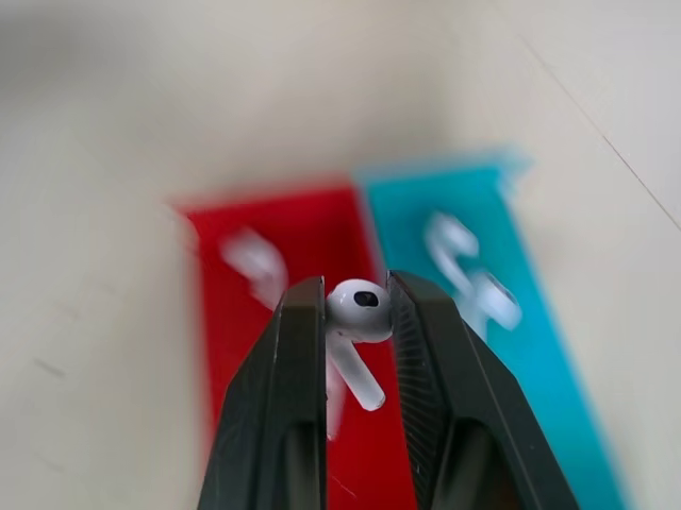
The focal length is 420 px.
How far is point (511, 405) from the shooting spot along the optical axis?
6.1 cm

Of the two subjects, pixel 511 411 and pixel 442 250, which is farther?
pixel 442 250

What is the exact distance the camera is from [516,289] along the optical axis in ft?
0.617

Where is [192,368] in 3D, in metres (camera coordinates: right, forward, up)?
(-0.063, 0.185, -0.050)

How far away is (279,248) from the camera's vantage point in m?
0.201

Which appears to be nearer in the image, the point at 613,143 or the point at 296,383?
the point at 296,383

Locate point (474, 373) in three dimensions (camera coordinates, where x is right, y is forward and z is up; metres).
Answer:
(0.021, 0.064, -0.018)

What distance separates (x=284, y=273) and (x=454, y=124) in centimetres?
13.4

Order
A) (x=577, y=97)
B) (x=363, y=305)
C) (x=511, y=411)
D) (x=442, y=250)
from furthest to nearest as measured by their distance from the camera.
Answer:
(x=577, y=97), (x=442, y=250), (x=363, y=305), (x=511, y=411)

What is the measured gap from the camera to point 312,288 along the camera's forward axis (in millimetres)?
85

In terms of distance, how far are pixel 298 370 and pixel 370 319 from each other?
3.4 centimetres

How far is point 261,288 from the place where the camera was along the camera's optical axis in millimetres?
196

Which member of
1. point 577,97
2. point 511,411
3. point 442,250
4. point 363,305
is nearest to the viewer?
point 511,411

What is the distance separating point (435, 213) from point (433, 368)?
0.467 feet

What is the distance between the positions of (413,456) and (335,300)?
1.44 inches

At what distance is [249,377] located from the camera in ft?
0.215

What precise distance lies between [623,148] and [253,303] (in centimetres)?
22.9

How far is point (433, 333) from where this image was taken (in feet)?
0.227

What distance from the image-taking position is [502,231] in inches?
7.84

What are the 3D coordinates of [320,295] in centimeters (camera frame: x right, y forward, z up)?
(-0.2, 8.2, -0.8)

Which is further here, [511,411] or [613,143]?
[613,143]

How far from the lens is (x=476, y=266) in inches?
7.52
